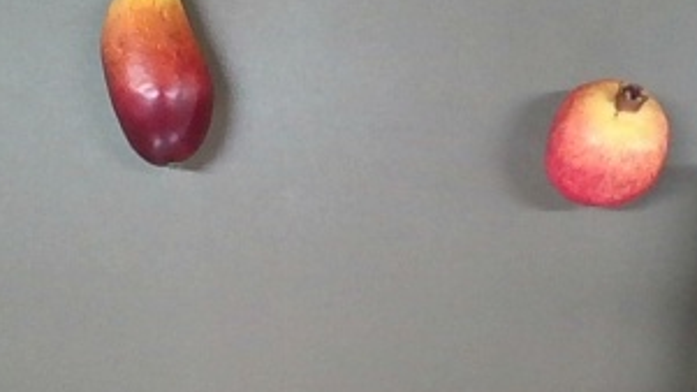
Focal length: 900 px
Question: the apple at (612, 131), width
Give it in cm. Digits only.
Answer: 7

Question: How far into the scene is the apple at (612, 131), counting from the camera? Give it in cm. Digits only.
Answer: 53

